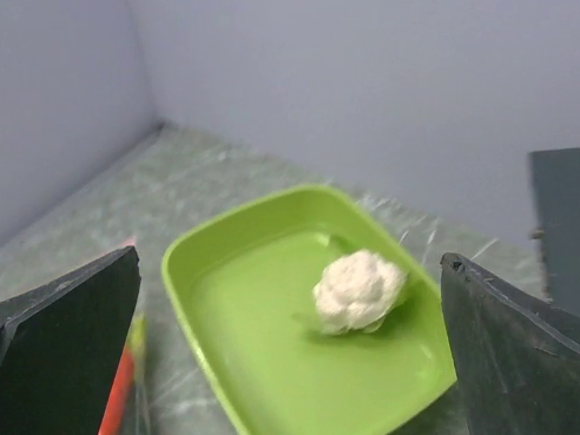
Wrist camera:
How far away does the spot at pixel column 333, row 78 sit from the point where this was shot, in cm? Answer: 75.0 centimetres, roughly.
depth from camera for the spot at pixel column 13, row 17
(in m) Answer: Somewhere near 0.741 metres.
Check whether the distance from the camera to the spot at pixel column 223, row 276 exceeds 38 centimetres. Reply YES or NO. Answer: YES
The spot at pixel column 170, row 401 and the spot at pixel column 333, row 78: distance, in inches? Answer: Around 19.3 inches, point to point.
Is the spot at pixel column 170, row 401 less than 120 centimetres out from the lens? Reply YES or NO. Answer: YES
